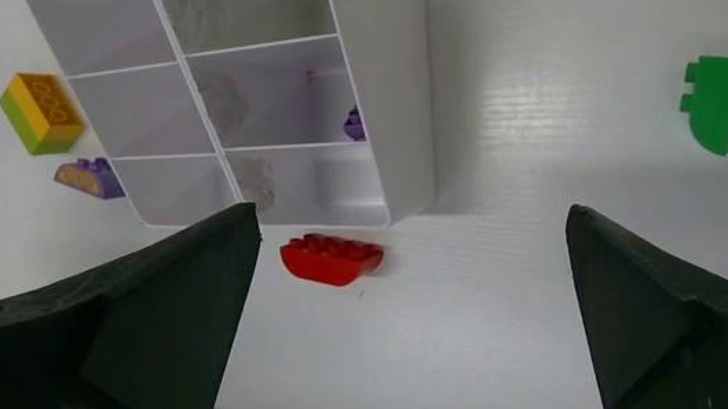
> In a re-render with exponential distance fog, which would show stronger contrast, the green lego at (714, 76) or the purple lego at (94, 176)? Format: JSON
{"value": "the green lego"}
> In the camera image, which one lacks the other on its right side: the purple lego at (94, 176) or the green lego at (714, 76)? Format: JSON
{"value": "the green lego"}
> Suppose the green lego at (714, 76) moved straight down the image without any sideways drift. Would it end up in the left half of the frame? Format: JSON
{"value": "no"}
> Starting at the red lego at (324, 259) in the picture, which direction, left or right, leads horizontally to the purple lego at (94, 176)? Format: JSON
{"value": "left"}
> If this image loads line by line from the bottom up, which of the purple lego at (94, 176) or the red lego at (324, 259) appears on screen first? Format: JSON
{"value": "the red lego"}
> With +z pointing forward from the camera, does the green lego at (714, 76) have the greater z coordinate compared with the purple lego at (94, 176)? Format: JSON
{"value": "no"}
